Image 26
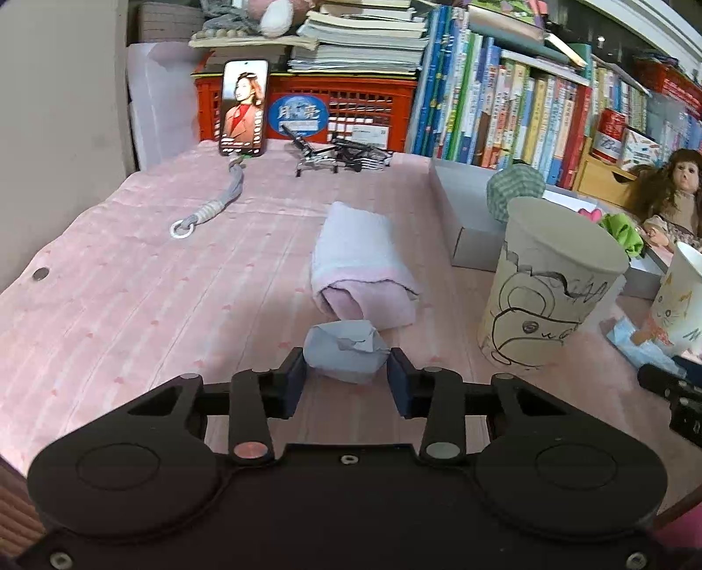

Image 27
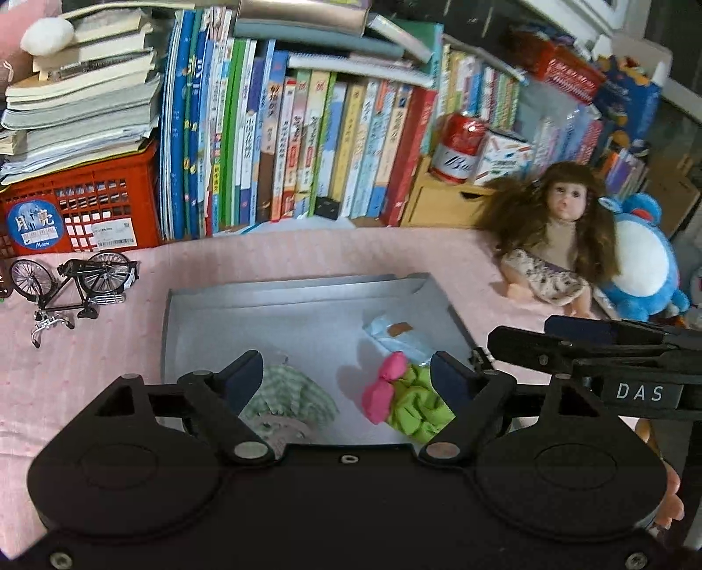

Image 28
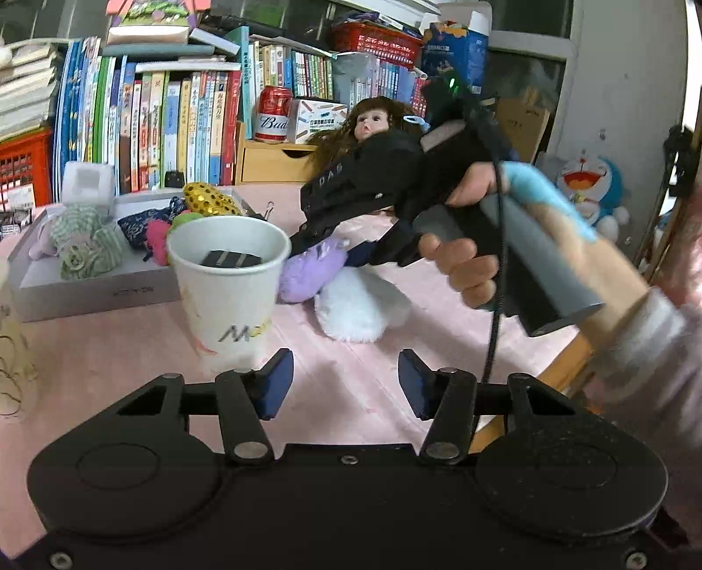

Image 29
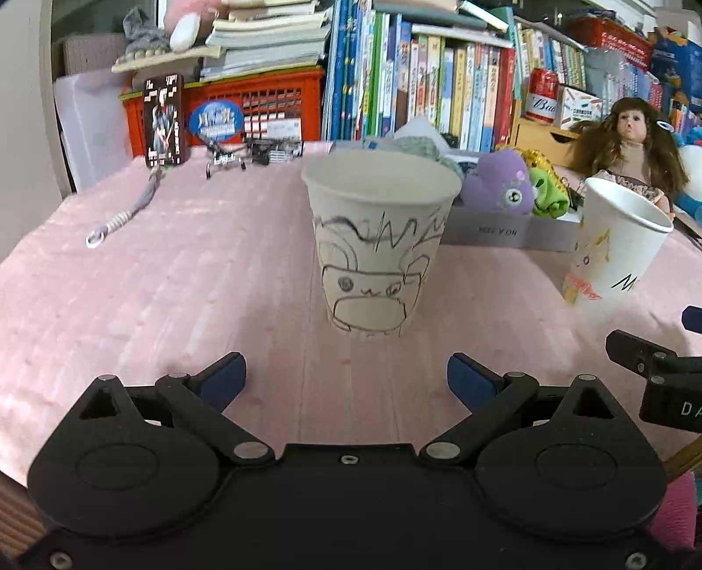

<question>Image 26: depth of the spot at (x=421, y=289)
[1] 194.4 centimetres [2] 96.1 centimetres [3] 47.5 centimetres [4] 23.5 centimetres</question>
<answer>4</answer>
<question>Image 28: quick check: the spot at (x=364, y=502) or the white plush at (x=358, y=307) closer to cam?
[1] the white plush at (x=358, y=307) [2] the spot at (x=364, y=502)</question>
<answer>2</answer>
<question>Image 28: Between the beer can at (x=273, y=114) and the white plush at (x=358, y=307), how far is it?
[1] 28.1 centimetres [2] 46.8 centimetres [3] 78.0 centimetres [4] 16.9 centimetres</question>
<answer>2</answer>
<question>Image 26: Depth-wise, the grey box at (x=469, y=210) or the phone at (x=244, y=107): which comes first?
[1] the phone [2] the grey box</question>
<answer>2</answer>
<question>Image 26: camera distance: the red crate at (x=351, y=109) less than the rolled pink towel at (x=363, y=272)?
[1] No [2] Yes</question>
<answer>1</answer>
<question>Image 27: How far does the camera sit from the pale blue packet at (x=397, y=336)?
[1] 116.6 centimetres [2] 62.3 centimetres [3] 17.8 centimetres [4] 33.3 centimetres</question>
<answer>4</answer>
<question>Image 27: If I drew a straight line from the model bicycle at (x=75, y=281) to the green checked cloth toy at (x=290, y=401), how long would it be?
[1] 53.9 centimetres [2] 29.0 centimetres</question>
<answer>2</answer>
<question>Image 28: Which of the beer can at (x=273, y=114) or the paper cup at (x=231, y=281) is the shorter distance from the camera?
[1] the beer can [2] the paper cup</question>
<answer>2</answer>
